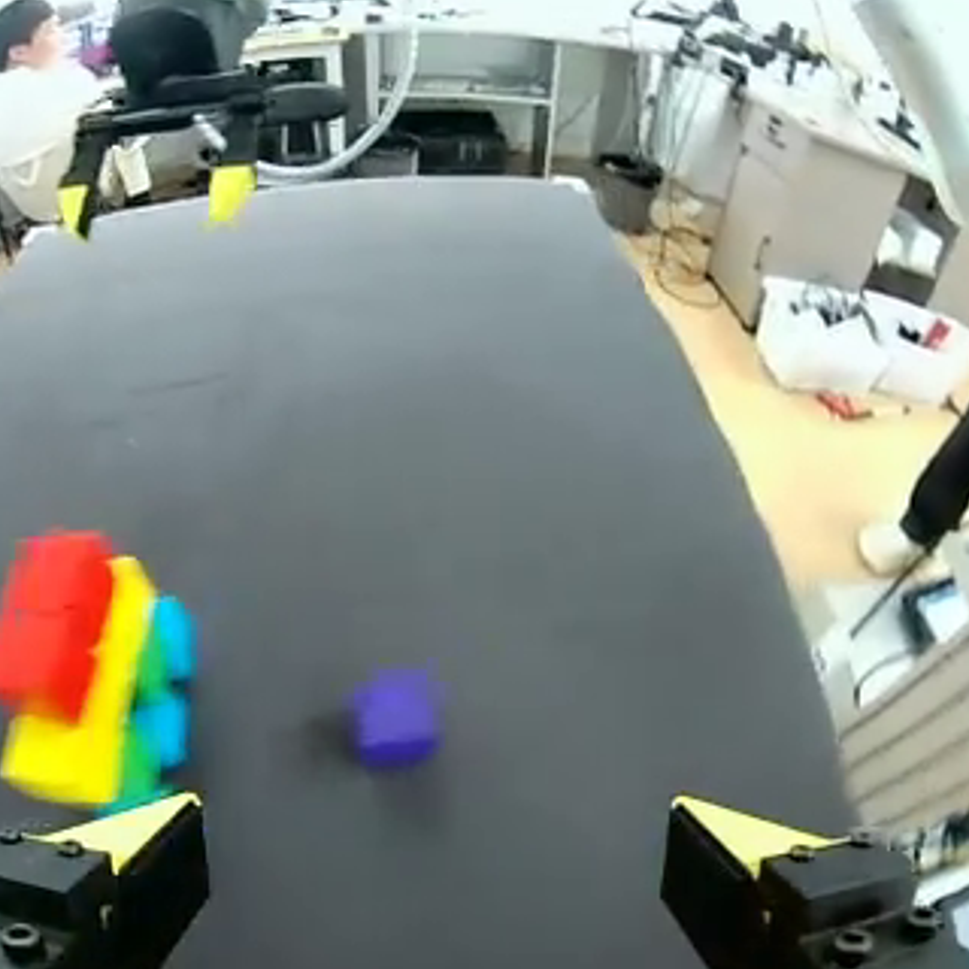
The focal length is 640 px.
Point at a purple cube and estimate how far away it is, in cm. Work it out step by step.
Position in the image: (398, 697)
Opposite edges: (355, 719), (434, 719)
Span in the image = 434 - 355 = 79 px
Actual span ≈ 3.3 cm
Depth = focal length × actual span / span in the image = 640 × 3.3 / 79 = 26.7 cm
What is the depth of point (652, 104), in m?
1.951
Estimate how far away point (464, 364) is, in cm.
43.9
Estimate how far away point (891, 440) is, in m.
1.555
